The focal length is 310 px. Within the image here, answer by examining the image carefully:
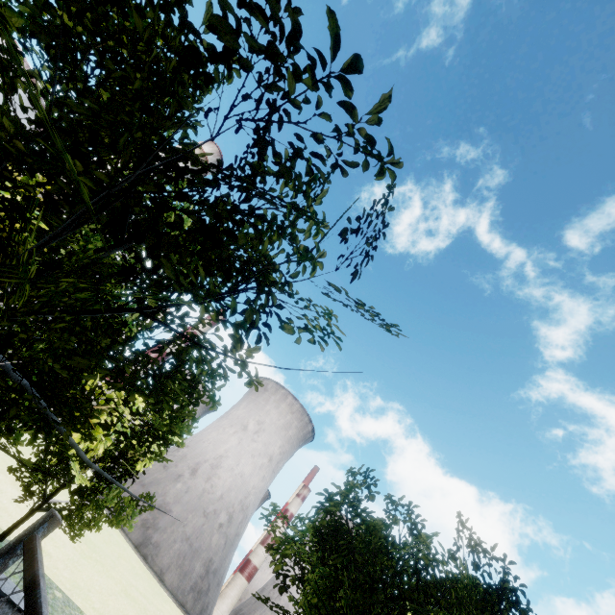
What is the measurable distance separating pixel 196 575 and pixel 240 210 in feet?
243

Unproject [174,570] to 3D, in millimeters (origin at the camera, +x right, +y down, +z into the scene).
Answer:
(-22858, 45138, 52812)

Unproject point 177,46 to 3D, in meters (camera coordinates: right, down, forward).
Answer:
(-1.14, -2.28, 2.69)

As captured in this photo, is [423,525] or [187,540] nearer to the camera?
[423,525]

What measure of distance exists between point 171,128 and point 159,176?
0.61 meters

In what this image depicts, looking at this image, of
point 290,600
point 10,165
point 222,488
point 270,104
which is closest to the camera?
point 270,104

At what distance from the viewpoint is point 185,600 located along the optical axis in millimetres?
52562

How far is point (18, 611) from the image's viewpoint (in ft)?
4.69

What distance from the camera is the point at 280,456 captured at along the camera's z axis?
78.5m

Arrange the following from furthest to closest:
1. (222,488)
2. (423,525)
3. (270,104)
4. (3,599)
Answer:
1. (222,488)
2. (423,525)
3. (270,104)
4. (3,599)

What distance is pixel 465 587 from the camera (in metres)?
6.67

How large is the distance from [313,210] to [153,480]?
7434cm

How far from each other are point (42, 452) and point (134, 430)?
7.10 metres

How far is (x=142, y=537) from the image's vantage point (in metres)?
53.0

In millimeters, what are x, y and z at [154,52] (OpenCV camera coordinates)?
(-1102, -1834, 2211)

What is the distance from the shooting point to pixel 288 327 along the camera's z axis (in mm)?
4195

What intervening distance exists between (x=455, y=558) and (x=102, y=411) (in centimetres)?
994

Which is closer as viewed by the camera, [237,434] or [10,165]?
[10,165]

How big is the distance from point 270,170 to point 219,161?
203 centimetres

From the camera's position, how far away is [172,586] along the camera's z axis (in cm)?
5162

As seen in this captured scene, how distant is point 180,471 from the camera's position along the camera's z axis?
64.9 m

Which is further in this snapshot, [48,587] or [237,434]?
[237,434]

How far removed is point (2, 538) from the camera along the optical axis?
7.85 metres
